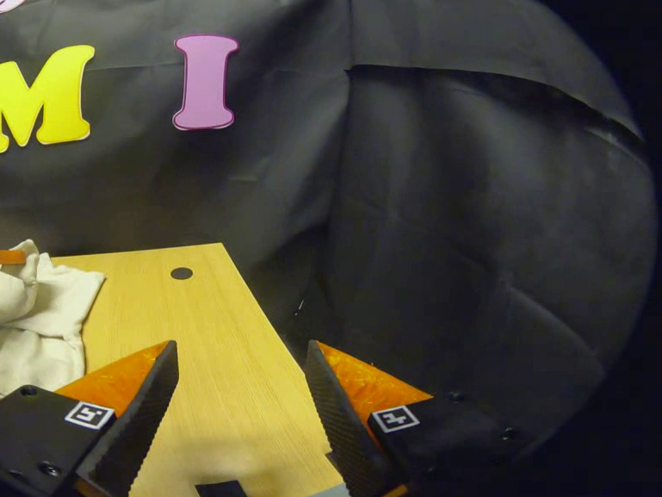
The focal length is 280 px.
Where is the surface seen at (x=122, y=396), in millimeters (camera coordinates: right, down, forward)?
(-72, 68, 68)

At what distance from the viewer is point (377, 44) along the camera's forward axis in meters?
0.60

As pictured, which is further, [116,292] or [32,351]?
[116,292]

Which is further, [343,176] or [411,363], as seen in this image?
[343,176]

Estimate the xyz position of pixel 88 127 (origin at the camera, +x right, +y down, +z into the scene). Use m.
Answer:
(-0.541, -0.331, 0.395)

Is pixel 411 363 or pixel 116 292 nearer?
pixel 116 292

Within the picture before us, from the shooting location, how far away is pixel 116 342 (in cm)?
34.9

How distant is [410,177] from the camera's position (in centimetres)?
65.3

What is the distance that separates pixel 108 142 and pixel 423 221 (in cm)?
79.7

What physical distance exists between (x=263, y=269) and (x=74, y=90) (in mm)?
836

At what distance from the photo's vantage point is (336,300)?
0.91 metres

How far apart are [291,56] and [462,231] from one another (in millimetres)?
697

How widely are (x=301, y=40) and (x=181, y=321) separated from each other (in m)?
0.91

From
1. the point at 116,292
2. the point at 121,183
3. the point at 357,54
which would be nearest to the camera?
the point at 116,292

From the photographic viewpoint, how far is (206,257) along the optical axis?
68.7 cm

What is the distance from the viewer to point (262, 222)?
0.82 meters

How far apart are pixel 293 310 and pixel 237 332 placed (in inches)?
25.56

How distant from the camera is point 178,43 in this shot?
1.409 feet

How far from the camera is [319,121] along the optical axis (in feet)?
2.50

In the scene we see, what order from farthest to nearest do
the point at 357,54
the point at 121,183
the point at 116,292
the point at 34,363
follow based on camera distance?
the point at 357,54
the point at 121,183
the point at 116,292
the point at 34,363

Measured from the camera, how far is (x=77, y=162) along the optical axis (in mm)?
420

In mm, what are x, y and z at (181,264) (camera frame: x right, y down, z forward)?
(-379, 50, 629)

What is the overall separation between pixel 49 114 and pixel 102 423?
2.461 feet
